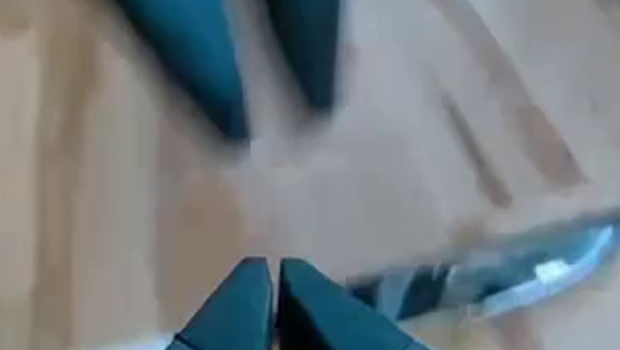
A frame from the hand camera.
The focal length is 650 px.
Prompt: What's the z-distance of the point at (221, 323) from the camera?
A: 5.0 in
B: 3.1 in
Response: B: 3.1 in

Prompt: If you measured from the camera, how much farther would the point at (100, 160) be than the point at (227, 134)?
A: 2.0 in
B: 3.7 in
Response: B: 3.7 in

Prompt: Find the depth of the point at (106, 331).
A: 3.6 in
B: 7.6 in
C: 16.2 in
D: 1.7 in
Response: B: 7.6 in

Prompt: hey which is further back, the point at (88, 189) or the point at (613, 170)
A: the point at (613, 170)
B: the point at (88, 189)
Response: B: the point at (88, 189)

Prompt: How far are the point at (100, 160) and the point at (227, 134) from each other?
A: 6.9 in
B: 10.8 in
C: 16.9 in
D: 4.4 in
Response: D: 4.4 in

